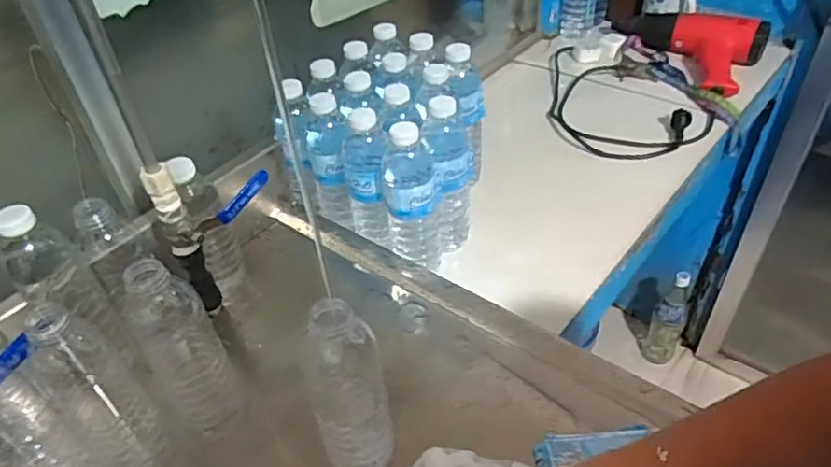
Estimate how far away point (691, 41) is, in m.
1.040
